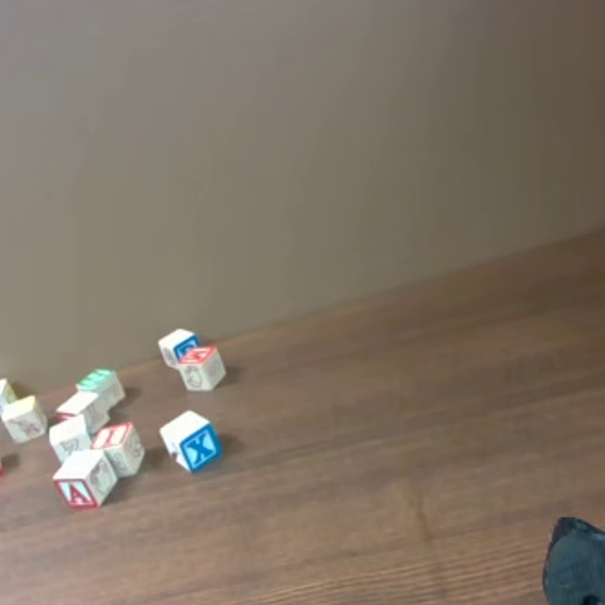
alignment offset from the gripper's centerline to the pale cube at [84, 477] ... 12.7 centimeters to the left, 20.3 centimeters down
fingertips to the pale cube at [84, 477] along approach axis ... 26.9 centimeters
